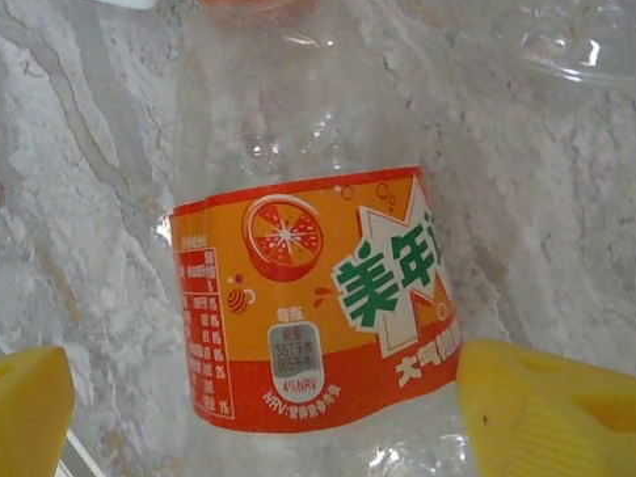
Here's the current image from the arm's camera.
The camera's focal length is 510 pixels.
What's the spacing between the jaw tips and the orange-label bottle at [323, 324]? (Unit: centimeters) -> Approximately 1.7 centimeters.
